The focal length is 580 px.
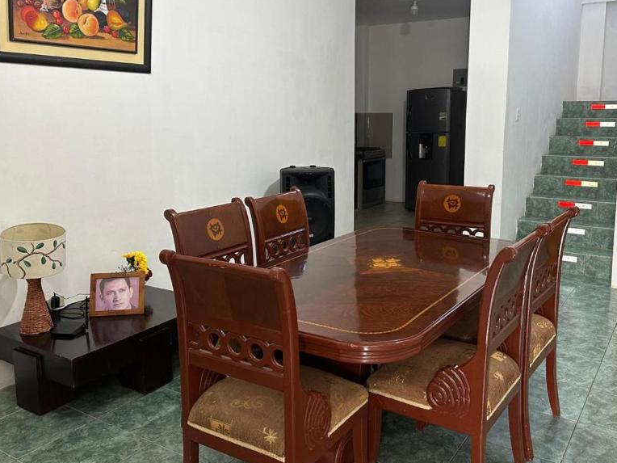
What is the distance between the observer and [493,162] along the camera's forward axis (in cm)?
474

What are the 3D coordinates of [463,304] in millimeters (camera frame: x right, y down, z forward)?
(518, 241, 1909)

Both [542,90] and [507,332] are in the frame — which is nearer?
[507,332]

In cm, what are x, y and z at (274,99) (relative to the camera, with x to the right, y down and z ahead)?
(-27, -104, 453)

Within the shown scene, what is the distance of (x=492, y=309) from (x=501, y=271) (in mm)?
125

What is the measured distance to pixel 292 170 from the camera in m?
4.36

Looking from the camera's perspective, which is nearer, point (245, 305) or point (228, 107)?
point (245, 305)

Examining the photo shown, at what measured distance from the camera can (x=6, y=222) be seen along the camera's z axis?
2.90m

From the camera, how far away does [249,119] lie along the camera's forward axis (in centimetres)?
431

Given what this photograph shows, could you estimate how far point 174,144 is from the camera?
3.74m

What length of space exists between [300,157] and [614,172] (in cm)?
302

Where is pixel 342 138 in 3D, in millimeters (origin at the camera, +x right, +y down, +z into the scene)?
(318, -878, 5388)

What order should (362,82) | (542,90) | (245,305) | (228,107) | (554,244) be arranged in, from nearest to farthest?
(245,305) → (554,244) → (228,107) → (542,90) → (362,82)

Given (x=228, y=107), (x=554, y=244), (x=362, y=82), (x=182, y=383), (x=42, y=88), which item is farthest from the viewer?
(x=362, y=82)

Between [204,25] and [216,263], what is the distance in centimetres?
280

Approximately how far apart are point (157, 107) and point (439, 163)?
450 centimetres

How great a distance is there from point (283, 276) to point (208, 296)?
0.31 metres

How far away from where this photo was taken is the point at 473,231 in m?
3.05

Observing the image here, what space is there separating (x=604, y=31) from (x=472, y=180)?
12.0 feet

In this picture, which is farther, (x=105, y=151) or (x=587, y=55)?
(x=587, y=55)

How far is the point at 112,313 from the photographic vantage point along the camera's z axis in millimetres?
2966

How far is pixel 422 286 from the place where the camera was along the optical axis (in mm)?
2068

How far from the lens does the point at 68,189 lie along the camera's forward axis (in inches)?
124
